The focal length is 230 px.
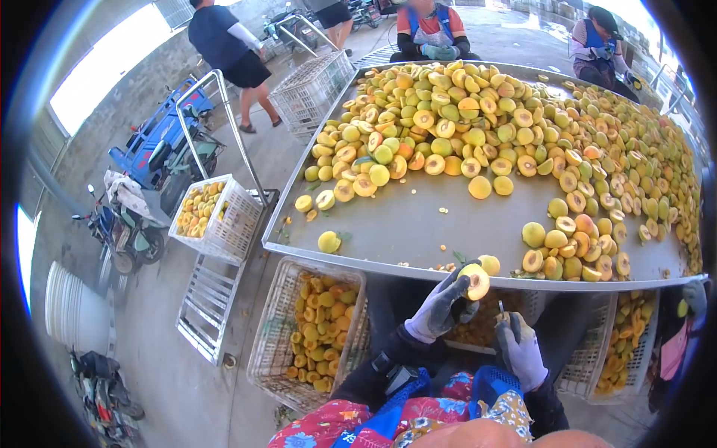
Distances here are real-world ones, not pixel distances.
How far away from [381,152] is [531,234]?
0.471m

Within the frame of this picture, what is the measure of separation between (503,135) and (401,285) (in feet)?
1.742

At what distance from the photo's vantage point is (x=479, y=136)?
1.925 ft

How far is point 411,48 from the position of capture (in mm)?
1052

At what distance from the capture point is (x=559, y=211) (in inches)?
17.60

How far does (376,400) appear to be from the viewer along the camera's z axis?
303 millimetres

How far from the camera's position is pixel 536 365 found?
236 mm

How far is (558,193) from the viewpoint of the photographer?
0.512 metres

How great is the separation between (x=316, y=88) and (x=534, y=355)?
1283 mm

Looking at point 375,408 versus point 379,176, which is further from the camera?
point 379,176

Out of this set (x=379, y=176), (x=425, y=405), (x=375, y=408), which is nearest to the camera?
(x=425, y=405)

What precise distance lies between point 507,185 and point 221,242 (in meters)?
1.101

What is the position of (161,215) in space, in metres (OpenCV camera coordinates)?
(-2.074, -0.072, 1.577)

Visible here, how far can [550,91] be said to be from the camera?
27.17 inches

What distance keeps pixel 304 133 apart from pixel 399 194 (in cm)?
89.0

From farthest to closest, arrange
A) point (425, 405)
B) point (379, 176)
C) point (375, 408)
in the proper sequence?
point (379, 176)
point (375, 408)
point (425, 405)

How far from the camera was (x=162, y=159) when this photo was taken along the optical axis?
54.76 inches

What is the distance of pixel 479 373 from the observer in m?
0.364

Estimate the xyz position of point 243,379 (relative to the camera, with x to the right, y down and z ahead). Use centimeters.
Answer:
(-66.2, 83.4, 86.4)

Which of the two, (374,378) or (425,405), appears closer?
(425,405)

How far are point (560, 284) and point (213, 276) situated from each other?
154.1 centimetres

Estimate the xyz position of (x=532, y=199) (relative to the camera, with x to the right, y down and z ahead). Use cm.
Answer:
(46.1, -6.3, 52.0)
